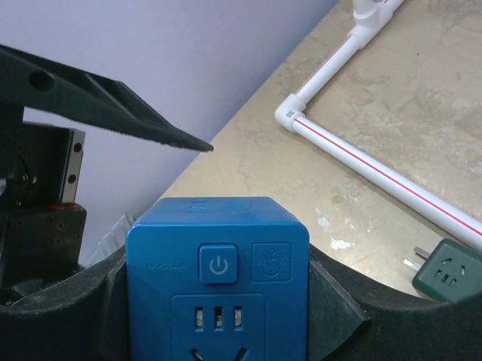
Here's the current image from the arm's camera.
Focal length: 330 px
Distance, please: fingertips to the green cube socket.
Distance is 25.2 centimeters.
